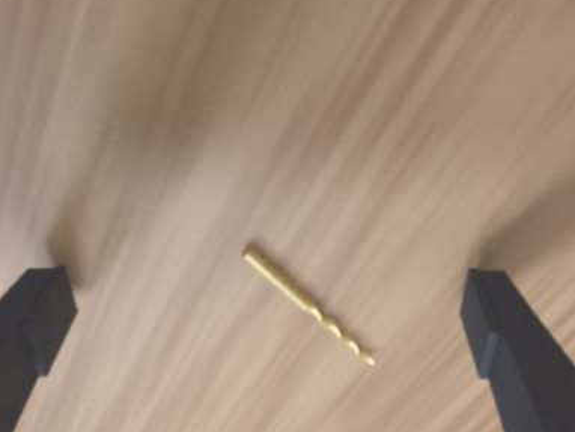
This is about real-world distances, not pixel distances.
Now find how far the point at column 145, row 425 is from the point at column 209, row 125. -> ~0.115 meters
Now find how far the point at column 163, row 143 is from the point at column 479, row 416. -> ~0.137 meters
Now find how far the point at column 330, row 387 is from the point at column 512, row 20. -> ~0.120 meters
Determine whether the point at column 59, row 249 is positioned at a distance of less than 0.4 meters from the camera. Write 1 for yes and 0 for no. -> 1
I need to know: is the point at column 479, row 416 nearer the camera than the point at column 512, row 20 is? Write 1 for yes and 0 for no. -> 0
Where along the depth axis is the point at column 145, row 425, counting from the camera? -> 0.194 meters, roughly.
